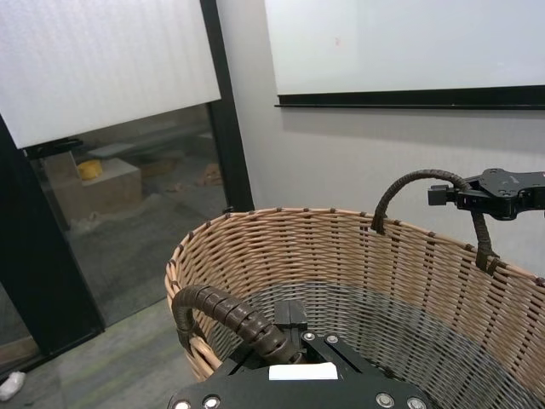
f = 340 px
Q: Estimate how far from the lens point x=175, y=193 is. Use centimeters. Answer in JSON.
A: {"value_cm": 194}
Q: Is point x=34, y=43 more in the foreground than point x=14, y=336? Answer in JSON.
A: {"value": true}
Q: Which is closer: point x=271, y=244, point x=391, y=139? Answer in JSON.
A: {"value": "point x=271, y=244"}
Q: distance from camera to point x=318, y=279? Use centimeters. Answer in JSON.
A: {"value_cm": 50}
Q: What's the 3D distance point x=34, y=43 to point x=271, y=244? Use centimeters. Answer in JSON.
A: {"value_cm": 147}
